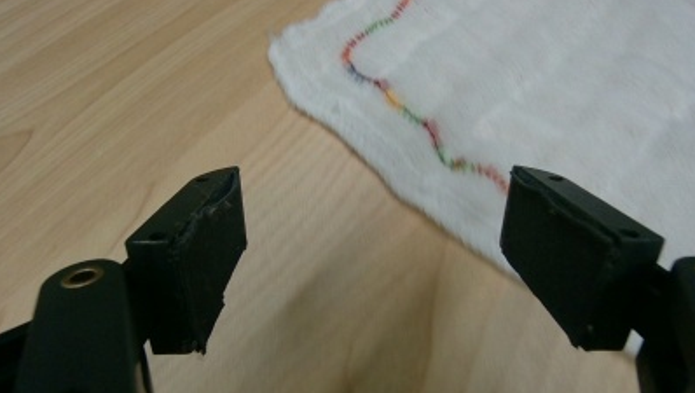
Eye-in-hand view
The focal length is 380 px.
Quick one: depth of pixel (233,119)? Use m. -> 0.157
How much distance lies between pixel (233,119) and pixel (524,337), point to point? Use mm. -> 134
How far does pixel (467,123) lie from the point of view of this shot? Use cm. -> 15.2
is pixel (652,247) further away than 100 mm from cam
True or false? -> False.
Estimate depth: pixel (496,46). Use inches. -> 6.7
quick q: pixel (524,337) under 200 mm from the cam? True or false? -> True.
